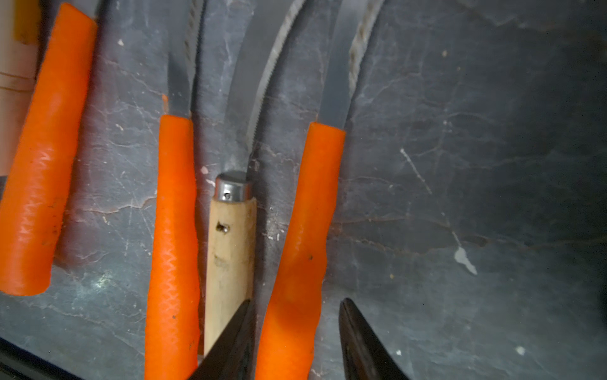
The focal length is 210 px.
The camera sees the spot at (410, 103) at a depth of 9 cm.
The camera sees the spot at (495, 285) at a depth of 10 cm.
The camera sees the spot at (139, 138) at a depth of 11 cm.
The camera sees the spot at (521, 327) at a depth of 10 cm.
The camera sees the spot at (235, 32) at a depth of 9 cm.
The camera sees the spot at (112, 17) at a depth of 10 cm.
